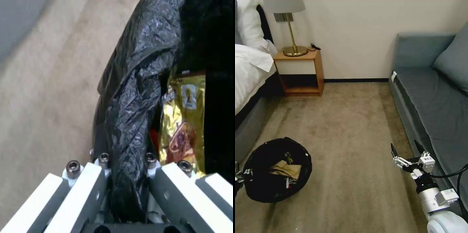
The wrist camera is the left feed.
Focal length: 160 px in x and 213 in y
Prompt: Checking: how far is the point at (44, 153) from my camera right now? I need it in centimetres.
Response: 39.7

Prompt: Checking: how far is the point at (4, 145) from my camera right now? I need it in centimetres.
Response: 37.7

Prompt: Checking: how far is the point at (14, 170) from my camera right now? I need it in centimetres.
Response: 36.3

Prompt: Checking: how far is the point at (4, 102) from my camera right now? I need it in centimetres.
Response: 41.7

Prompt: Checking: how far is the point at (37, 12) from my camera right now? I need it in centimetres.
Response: 53.0

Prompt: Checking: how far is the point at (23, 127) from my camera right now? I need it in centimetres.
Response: 40.7

